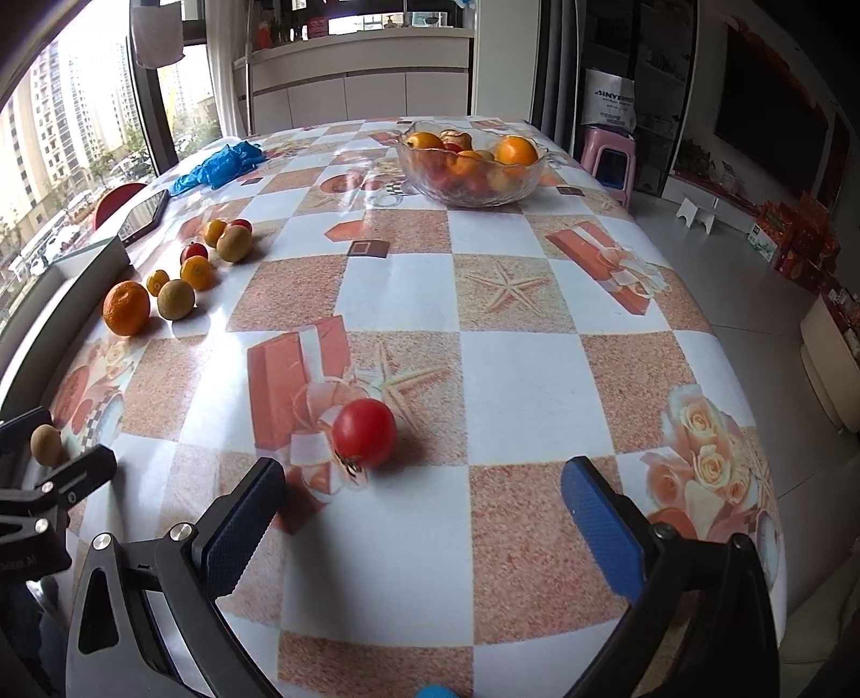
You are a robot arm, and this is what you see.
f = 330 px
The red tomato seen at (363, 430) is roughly 2.2 centimeters across.
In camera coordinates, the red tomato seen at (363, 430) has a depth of 10.4 centimeters.
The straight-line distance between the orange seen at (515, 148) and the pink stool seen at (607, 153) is 154.4 centimeters.
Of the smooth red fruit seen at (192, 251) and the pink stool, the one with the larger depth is the pink stool.
